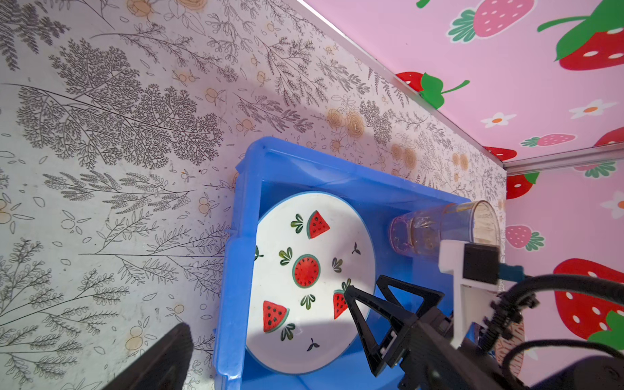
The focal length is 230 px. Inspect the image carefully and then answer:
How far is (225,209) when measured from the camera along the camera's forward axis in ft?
0.84

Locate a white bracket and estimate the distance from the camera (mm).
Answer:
(452, 263), 224 mm

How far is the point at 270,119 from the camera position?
0.30 m

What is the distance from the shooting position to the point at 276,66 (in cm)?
30.7

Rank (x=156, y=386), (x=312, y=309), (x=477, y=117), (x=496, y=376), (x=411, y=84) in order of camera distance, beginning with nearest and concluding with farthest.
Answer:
(x=156, y=386) → (x=496, y=376) → (x=312, y=309) → (x=411, y=84) → (x=477, y=117)

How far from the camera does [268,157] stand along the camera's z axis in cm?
20.0

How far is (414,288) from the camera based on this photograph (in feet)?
0.98

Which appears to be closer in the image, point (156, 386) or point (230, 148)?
point (156, 386)

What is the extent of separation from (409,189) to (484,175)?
0.49m

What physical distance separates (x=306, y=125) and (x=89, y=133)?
0.759 feet

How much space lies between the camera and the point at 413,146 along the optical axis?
1.521 ft

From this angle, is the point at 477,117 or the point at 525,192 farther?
the point at 525,192

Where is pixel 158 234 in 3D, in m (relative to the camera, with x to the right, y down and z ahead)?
(-0.152, 0.037, 0.218)

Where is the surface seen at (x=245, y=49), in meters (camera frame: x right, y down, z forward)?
(-0.083, -0.167, 0.286)

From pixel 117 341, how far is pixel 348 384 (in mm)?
247

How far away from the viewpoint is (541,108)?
1.672 feet

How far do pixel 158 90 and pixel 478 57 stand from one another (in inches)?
19.56

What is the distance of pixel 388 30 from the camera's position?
0.39 m
